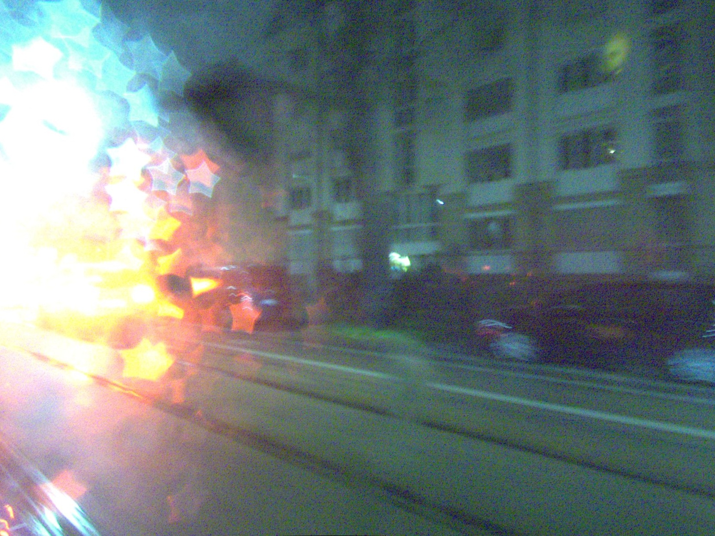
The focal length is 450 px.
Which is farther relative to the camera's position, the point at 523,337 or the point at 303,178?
the point at 303,178

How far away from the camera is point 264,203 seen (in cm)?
3757

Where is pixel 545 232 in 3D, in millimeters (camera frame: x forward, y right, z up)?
(18146, 7460, 1381)

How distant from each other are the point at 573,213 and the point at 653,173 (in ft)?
9.05

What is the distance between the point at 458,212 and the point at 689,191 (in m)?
8.22

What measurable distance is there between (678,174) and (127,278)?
17814 mm

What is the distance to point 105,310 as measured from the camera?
11168mm

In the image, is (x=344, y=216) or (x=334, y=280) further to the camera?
(x=344, y=216)

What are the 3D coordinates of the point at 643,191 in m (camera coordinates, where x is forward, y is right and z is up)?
(16.09, 9.95, 2.59)

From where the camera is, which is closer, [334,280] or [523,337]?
[523,337]

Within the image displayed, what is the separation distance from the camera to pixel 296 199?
2752cm

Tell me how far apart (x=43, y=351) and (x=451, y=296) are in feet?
37.1

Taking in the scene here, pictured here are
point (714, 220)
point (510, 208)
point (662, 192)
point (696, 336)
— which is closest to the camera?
point (696, 336)

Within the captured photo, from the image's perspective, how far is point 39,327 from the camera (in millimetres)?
13093

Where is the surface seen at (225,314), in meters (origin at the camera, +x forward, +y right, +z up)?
(13.51, -4.05, -1.37)

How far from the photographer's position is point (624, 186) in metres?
16.5

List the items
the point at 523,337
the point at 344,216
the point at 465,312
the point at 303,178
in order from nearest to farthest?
the point at 523,337
the point at 465,312
the point at 344,216
the point at 303,178

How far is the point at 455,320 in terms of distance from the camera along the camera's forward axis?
1284 centimetres

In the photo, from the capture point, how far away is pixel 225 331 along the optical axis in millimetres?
12706

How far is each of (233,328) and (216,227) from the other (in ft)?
72.0

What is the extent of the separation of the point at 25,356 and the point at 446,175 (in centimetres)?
1735

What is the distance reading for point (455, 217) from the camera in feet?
67.5

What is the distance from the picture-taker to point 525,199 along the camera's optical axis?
18.6 metres
